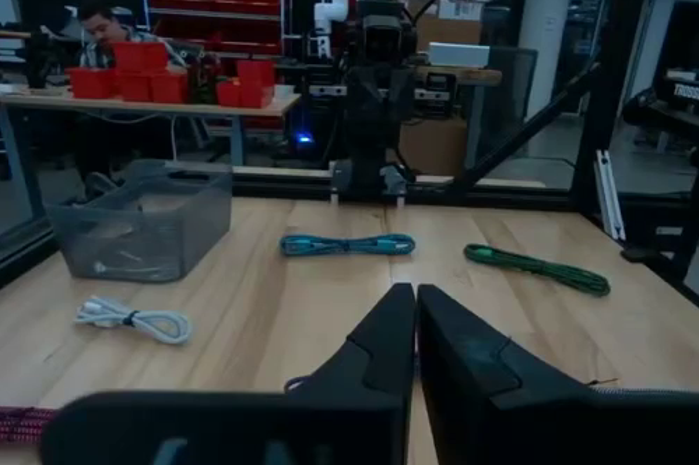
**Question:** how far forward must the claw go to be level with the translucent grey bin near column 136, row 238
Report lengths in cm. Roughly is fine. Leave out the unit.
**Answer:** 33

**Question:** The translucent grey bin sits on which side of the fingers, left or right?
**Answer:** left

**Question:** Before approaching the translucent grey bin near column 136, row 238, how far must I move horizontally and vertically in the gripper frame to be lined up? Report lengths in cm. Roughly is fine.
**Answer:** 26 left, then 11 down

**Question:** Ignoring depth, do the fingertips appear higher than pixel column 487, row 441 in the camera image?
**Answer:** yes

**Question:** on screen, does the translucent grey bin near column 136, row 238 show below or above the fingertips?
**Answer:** above

